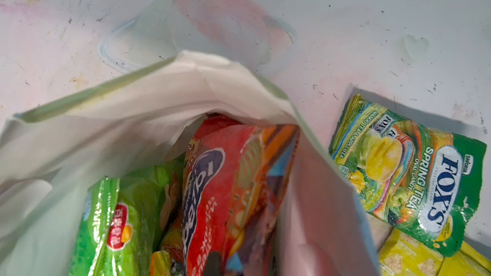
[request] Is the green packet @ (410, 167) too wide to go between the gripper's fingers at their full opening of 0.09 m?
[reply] Yes.
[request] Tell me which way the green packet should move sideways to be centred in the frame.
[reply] left
